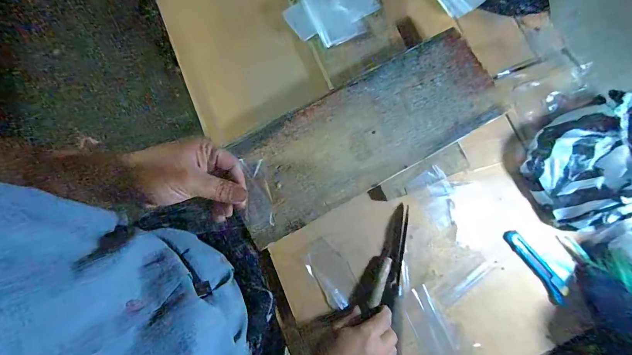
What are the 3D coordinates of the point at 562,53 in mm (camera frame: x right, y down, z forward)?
(485, -244, 601)

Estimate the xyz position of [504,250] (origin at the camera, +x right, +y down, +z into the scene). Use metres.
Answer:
(0.328, 0.127, 0.531)

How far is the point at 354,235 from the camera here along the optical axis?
520 millimetres

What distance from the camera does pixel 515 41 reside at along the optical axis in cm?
60.9

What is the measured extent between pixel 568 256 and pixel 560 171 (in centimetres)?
16.5

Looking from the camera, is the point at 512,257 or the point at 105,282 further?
the point at 512,257

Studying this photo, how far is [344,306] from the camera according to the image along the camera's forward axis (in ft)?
1.561

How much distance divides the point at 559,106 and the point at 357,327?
1.811ft

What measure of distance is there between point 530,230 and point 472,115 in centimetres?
25.1

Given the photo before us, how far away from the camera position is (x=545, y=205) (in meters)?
0.532

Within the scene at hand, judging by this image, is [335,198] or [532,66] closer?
[335,198]

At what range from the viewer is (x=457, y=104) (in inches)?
20.16

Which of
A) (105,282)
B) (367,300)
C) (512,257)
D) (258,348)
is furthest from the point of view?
(512,257)

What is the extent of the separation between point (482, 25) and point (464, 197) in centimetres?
34.2

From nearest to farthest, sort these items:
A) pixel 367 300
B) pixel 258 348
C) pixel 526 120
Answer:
1. pixel 258 348
2. pixel 367 300
3. pixel 526 120

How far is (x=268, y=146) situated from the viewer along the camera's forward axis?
49.7 cm

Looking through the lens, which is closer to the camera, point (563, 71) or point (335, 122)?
point (335, 122)

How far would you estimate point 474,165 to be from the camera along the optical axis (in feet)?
1.833

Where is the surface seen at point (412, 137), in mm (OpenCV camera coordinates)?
(160, -66, 504)

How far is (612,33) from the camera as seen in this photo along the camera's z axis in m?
0.567

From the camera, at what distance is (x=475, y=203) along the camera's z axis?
0.550 meters

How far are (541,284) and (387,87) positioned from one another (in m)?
0.433

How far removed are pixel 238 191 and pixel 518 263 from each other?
1.661 feet
